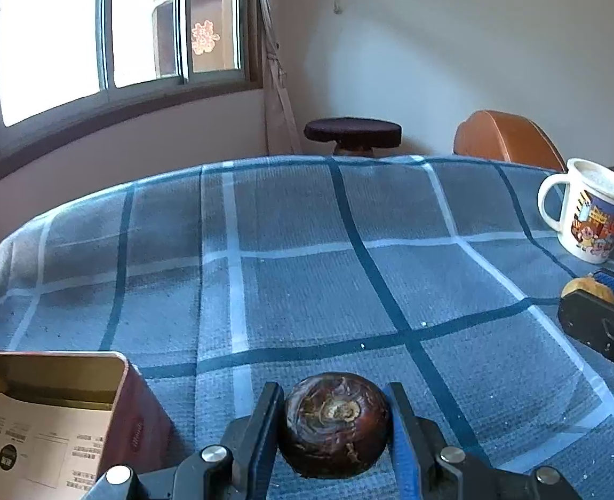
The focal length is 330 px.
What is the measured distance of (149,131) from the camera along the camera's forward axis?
130.0 centimetres

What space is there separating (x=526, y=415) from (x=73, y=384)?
0.26 metres

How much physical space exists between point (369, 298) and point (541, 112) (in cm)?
251.1

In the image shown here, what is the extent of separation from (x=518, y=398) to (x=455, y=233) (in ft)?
0.63

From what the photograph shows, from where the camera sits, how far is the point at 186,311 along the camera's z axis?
22.3 centimetres

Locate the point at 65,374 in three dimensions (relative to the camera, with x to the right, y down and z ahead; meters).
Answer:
(-0.137, 0.061, 0.137)

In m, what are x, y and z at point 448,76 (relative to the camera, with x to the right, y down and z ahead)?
(0.966, -1.294, 1.963)

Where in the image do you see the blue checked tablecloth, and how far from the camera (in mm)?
[326, 269], 254 mm

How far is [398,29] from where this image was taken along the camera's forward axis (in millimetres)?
1911

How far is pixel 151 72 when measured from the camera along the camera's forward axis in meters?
1.34

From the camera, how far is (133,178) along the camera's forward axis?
4.174ft

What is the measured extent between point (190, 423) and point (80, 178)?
121.8cm

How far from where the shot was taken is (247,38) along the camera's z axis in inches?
74.96

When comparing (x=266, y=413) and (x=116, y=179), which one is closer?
(x=266, y=413)

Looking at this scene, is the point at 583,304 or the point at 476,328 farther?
the point at 476,328

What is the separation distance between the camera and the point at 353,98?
2300mm

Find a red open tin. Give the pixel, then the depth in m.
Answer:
(134, 419), 0.111 m

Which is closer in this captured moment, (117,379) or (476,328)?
(117,379)

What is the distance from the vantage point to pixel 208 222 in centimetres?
28.8

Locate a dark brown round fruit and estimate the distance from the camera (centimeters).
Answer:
[334, 424], 8.9 centimeters
